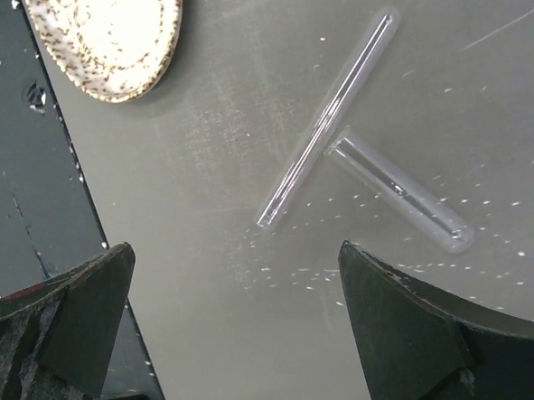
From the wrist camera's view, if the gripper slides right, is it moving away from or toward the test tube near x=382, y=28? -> toward
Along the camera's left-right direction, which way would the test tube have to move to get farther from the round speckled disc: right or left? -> right
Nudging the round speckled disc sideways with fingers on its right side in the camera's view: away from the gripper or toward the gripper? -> away from the gripper
